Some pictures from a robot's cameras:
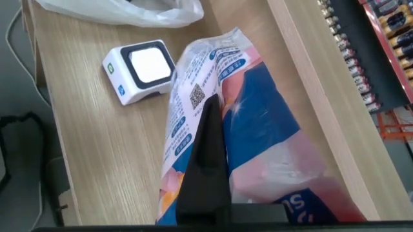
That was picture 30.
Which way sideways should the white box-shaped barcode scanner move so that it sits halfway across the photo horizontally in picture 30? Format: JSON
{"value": "right"}
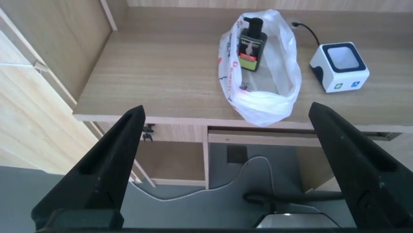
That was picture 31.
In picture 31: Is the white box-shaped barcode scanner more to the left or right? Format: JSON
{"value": "right"}
